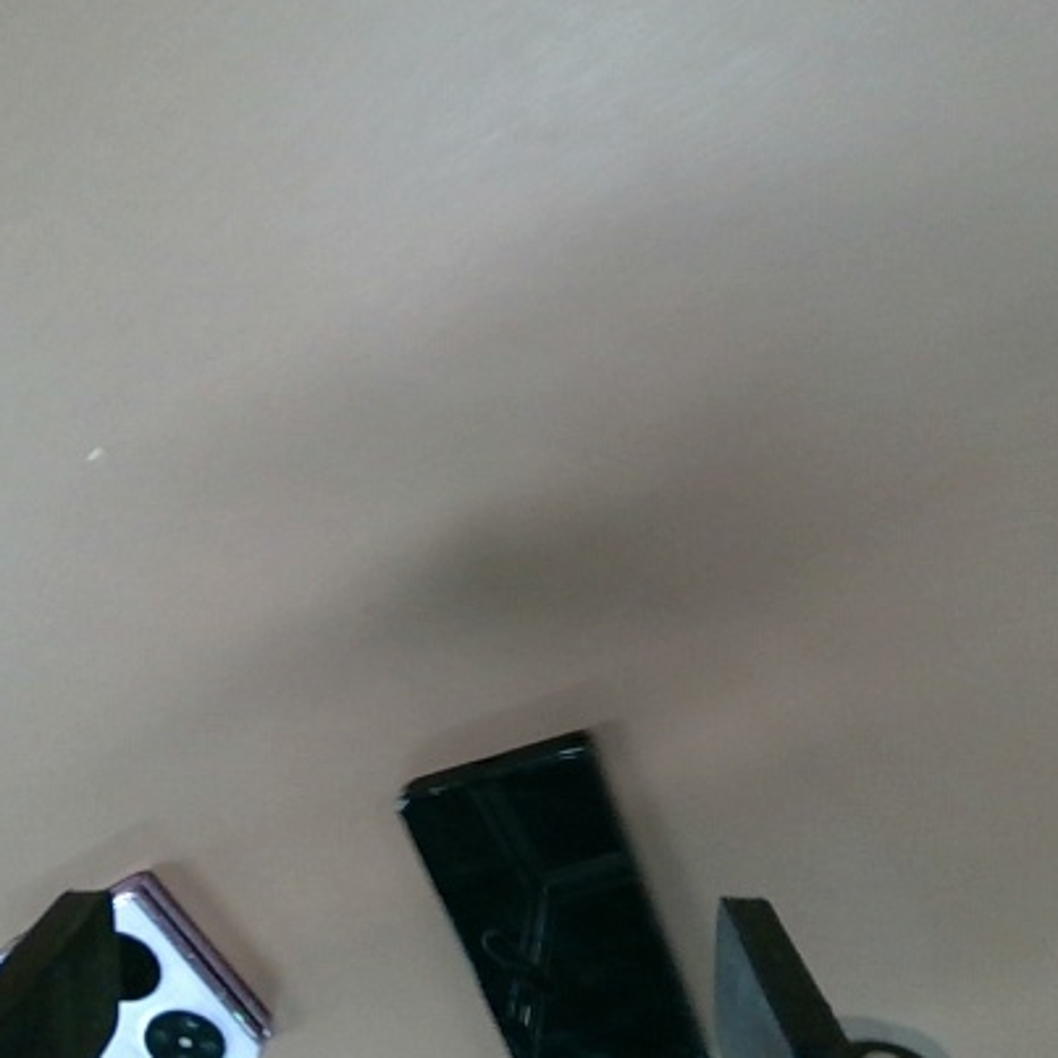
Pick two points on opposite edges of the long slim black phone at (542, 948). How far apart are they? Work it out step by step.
Physical span: about 6.8 cm
Endpoints: (477, 974), (651, 908)
Span in pixels = sqrt((651 - 477)^2 + (974 - 908)^2) = 186 px
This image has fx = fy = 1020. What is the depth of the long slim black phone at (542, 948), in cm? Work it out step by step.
Distance from the camera = focal length * physical span / span in pixels = 1020 * 6.8 / 186 = 37.3 cm
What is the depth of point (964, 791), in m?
0.336
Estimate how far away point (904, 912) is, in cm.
35.4
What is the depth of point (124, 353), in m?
0.311
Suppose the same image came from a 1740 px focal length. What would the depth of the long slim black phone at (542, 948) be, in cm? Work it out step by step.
Distance from the camera = focal length * physical span / span in pixels = 1740 * 6.8 / 186 = 63.6 cm
